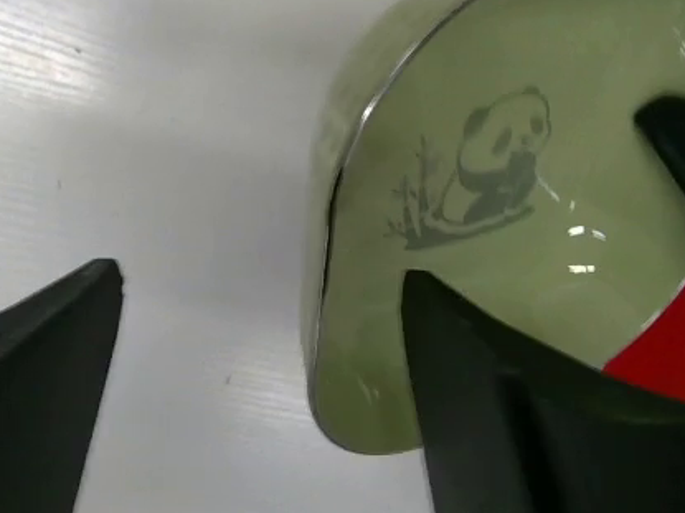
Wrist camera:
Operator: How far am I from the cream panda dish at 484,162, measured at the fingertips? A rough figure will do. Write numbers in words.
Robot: Seventy-eight millimetres
